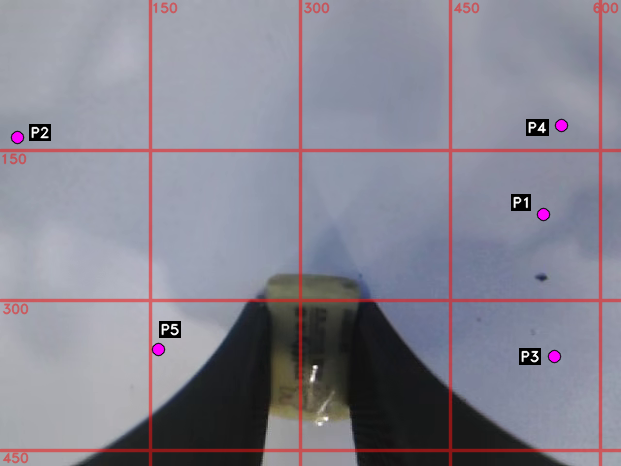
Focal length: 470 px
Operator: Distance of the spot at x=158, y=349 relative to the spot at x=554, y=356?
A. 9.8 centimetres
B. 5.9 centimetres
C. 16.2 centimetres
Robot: A
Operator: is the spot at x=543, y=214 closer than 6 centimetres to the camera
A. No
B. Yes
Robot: A
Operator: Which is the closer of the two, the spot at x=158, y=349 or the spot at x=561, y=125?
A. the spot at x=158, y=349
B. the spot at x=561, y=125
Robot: B
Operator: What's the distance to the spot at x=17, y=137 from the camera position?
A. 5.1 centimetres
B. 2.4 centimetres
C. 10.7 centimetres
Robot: C
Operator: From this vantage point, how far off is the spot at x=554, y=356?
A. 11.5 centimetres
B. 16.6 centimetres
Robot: A
